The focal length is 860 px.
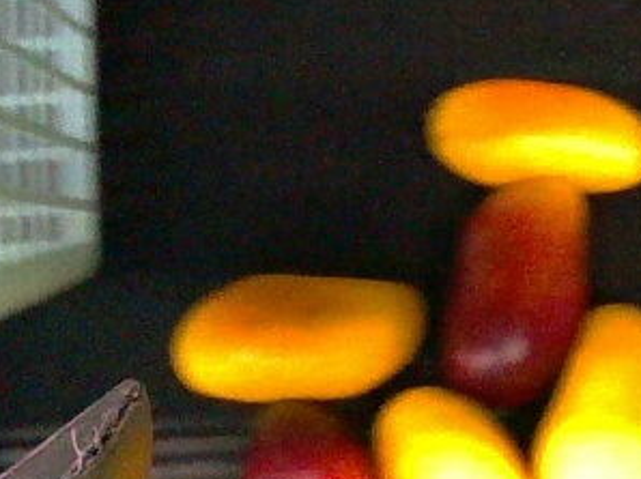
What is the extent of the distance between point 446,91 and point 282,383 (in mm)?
201

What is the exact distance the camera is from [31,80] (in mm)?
380

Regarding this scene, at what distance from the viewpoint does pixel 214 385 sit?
0.407 metres

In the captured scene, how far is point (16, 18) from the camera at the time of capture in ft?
1.189

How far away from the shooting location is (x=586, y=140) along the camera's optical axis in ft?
1.428

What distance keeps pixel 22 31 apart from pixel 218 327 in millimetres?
153

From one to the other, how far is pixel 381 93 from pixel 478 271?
14.2cm

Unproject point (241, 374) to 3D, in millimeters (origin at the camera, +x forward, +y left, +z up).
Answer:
(402, 35, -62)

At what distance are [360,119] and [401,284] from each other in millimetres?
112

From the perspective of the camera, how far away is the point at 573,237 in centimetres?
42.4

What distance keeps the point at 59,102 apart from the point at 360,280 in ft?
0.547

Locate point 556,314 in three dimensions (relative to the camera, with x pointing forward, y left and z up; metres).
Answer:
(0.396, -0.111, -0.036)

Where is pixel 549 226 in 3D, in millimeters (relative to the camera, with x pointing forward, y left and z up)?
(421, -115, 7)

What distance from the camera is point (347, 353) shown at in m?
0.402

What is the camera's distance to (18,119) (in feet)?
1.198

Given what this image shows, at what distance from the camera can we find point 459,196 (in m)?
0.464

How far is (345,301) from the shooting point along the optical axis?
41.9 centimetres
